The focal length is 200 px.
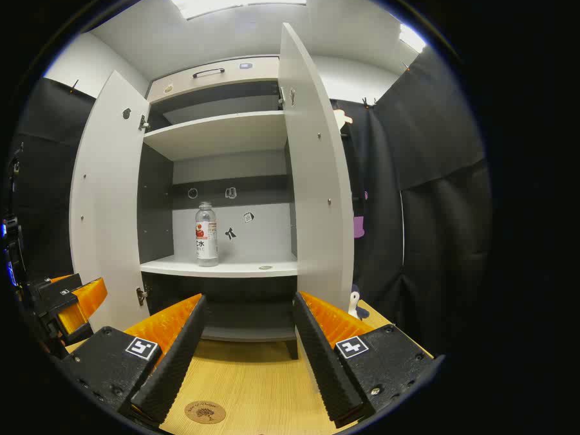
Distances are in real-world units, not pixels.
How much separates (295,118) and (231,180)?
436 mm

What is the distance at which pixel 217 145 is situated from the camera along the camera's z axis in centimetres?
59.9

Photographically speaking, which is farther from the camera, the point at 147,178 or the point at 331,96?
the point at 331,96

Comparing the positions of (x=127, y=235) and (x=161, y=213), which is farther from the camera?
(x=161, y=213)

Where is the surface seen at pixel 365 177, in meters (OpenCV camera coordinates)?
(0.409, -0.236, 0.946)

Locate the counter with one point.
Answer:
[252, 387]

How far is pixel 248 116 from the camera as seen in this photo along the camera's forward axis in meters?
0.432

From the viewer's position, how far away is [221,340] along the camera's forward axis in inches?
16.09

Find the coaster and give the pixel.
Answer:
(205, 412)

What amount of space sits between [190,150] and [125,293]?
586 mm

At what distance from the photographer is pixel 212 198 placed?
69.3 cm

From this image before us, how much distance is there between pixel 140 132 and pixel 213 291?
74.0 centimetres

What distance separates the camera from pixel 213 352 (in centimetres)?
41.4

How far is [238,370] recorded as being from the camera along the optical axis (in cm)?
34.0

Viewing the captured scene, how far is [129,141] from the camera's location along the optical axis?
1.148ft

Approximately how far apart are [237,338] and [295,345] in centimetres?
16.8

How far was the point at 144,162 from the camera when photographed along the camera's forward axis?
1.479 feet

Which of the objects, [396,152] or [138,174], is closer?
[138,174]

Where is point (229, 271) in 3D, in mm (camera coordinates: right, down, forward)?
(-139, 146, 429)
